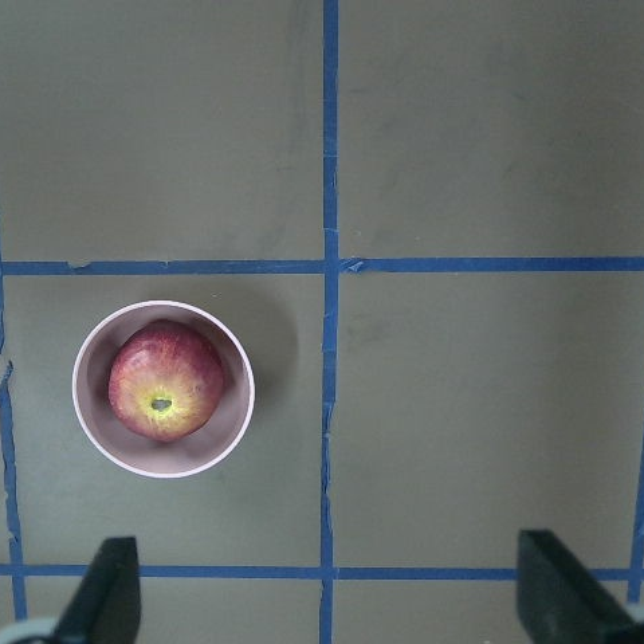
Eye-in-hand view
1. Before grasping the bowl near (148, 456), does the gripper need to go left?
Yes
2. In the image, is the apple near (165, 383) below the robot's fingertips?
No
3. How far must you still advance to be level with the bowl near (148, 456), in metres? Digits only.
0.262
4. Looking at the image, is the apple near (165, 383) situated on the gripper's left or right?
left
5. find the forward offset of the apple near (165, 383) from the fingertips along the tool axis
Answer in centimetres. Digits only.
22.8
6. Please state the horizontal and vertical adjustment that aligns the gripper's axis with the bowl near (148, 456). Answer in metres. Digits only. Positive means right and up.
[-0.103, -0.061]
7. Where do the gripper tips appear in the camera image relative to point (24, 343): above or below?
Below
